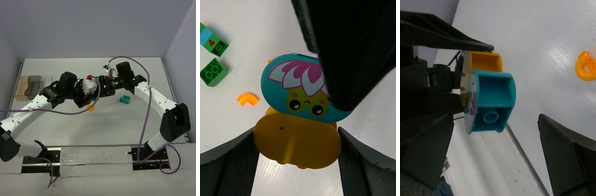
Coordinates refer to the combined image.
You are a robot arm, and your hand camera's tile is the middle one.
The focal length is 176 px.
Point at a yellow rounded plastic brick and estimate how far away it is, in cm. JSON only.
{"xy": [297, 150], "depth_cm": 12.5}
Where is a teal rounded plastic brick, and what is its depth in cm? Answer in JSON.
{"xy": [293, 87], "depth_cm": 11.1}
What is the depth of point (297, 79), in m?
0.109
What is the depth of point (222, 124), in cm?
35.5
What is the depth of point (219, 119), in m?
0.355
